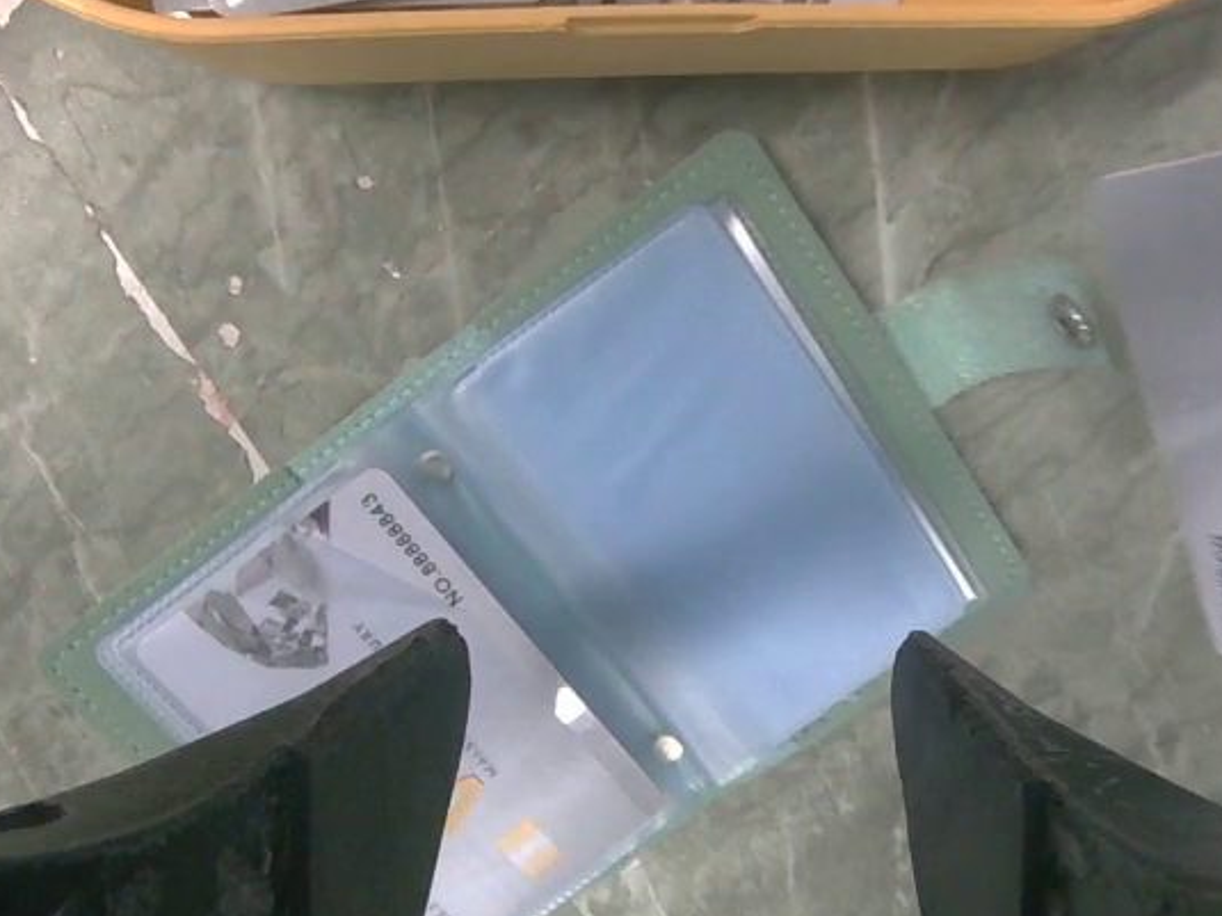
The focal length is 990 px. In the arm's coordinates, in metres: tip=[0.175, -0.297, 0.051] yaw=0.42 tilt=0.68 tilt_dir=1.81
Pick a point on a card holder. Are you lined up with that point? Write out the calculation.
Card holder: at (652, 487)
Going straight down, the gripper lands at: (660, 583)
Gap right in the image ≈ -0.001 m
Gap up in the image ≈ 0.018 m
Image right, in the arm's axes = (cos(yaw), sin(yaw)) = (cos(0.42), sin(0.42)) = (0.913, 0.408)
Image up, in the arm's axes = (-sin(yaw), cos(yaw)) = (-0.408, 0.913)
Move = gap right · image right + gap up · image up = -0.001 · (0.913, 0.408) + 0.018 · (-0.408, 0.913) = (-0.008, 0.016) m
Target = tip + move = (0.175, -0.297) + (-0.008, 0.016) = (0.167, -0.281) m
Distance to move = √((-0.008)² + 0.016²) = 0.018 m
Lined up (within 0.02 m)? 0.018 < 0.02, so yes
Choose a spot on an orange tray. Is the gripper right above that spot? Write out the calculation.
Orange tray: at (974, 21)
Going straight down, the gripper lands at: (660, 583)
Gap right in the image ≈ 0.040 m
Gap up in the image ≈ 0.087 m
Image right, in the arm's axes = (cos(yaw), sin(yaw)) = (cos(0.42), sin(0.42)) = (0.913, 0.408)
Image up, in the arm's axes = (-sin(yaw), cos(yaw)) = (-0.408, 0.913)
Move = gap right · image right + gap up · image up = 0.040 · (0.913, 0.408) + 0.087 · (-0.408, 0.913) = (0.001, 0.096) m
Target = tip + move = (0.175, -0.297) + (0.001, 0.096) = (0.176, -0.201) m
Distance to move = √(0.001² + 0.096²) = 0.096 m
Lined up (within 0.02 m)? 0.096 ≥ 0.02, so no
